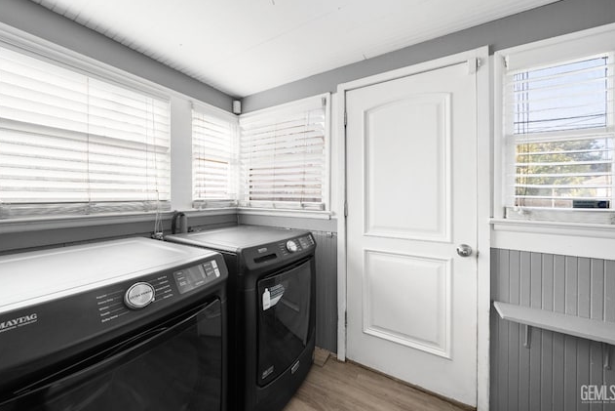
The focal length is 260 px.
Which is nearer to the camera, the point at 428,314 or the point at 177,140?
the point at 428,314

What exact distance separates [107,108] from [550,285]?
2.76 metres

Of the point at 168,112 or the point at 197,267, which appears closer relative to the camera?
the point at 197,267

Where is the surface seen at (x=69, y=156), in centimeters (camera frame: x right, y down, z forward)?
(-135, -28, 149)

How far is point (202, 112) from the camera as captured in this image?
223 centimetres

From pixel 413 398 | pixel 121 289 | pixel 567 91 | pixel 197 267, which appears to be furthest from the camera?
pixel 413 398

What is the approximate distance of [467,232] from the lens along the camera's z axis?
1.61 metres

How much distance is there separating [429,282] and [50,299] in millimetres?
1824

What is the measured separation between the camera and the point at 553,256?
4.58 feet

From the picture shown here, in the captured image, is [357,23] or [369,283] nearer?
[357,23]

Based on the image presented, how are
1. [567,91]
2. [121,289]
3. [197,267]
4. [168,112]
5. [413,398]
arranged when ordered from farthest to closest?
[168,112] > [413,398] > [567,91] > [197,267] > [121,289]

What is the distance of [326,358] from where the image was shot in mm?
2033

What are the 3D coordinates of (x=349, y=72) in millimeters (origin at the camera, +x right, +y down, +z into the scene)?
(322, -1017, 2012)

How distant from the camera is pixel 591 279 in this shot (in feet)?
4.34

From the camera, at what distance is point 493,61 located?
1525 millimetres

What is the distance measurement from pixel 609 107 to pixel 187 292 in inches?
82.9

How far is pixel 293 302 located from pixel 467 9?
193cm

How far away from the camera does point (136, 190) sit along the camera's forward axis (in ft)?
5.90

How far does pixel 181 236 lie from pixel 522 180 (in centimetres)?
209

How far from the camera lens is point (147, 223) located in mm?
1876

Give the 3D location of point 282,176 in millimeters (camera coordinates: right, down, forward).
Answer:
(-227, -262, 2351)

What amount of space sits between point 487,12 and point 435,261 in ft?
4.80

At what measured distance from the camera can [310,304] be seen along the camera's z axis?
1822mm
